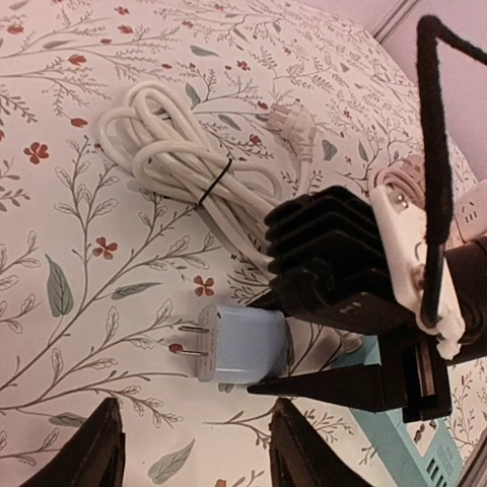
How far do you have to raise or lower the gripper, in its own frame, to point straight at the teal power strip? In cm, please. 12 cm down
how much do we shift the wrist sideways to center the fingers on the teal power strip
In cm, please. 15 cm to the right
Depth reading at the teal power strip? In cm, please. 17 cm
